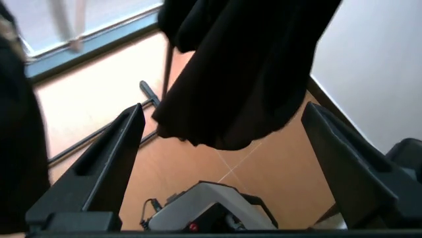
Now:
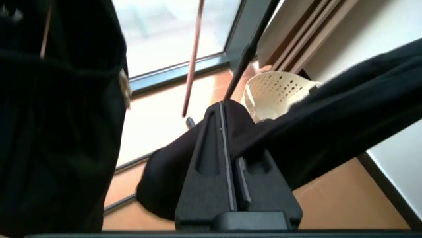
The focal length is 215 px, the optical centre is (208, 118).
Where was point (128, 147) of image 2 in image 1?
[78, 124]
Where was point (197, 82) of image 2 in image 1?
[145, 42]
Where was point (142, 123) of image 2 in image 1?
[90, 95]
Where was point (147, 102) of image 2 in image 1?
[90, 71]
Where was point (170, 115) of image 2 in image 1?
[120, 82]
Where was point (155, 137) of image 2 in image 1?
[108, 108]
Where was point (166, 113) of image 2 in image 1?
[115, 80]
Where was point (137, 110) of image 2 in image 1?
[80, 82]
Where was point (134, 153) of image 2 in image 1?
[87, 129]
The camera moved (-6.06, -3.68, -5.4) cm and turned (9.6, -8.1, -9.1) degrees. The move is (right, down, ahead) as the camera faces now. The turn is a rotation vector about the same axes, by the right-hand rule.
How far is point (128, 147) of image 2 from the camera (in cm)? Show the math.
Match in image 1: (78, 124)
Lens distortion: small
Corrected for the turn = (78, 124) rotated by (-9.6, 8.1, 9.1) degrees = (113, 141)
Parallax in x = 113 - 128 = -15 px
Pixels from centre = 113 - 208 = -95 px
Depth = (focal length * move right - pixels from centre * move ahead) / parallax = (215 * (-6.06) - (-95) * (-5.4)) / (-15) = (-1302.9 - 513) / (-15) = -1815.9 / (-15) = 121.1 cm
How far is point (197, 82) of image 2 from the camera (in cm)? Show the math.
Match in image 1: (145, 42)
Lens distortion: small
Corrected for the turn = (145, 42) rotated by (-9.6, 8.1, 9.1) degrees = (188, 76)
Parallax in x = 188 - 197 = -9 px, too small to triangulate
Depth ≈ 150.0 cm
